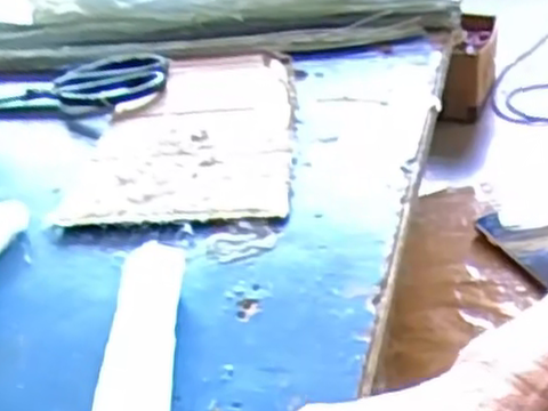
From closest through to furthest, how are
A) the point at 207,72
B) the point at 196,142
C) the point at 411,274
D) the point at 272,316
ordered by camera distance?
the point at 272,316 < the point at 196,142 < the point at 207,72 < the point at 411,274

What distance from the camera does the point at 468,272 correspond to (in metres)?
0.783

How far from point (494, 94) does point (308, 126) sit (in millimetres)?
1514

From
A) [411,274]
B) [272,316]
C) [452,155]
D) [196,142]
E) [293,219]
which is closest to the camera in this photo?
[272,316]

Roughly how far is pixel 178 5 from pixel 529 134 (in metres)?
1.245

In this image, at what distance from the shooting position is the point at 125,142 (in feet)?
1.971

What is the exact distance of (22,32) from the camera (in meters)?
0.813

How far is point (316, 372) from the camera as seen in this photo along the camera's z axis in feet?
1.281

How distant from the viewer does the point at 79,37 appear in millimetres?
782

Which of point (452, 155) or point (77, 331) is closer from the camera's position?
point (77, 331)

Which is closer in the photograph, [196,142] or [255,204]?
[255,204]

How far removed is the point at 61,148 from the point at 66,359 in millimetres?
240

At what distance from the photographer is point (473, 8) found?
2.002 m

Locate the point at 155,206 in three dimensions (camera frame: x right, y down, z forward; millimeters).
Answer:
(-74, 0, 517)

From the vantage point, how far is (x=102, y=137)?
619mm

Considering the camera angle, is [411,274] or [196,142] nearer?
[196,142]

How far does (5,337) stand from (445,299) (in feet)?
1.462

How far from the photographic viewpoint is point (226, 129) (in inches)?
23.59

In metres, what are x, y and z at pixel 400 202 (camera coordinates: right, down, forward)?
(0.079, -0.002, 0.508)

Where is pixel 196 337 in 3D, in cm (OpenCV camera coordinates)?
(-3.9, 6.7, 41.9)

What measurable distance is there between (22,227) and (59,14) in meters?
0.361

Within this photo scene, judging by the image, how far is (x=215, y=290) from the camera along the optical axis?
0.453 m

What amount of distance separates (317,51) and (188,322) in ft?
1.193
